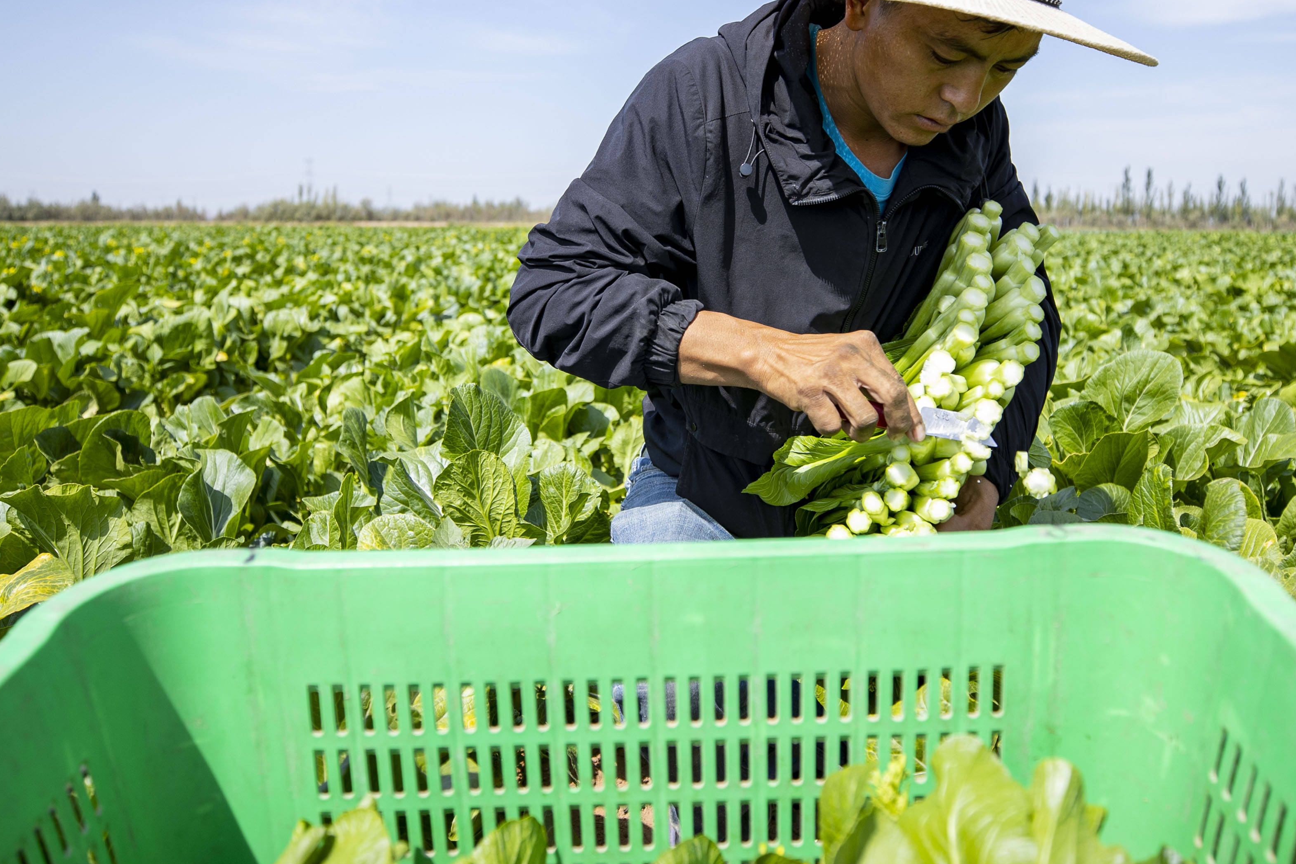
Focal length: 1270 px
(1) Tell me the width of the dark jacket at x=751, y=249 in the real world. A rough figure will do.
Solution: Close to 2 ft.
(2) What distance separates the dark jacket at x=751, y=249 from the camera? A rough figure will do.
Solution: Its depth is about 4 ft.
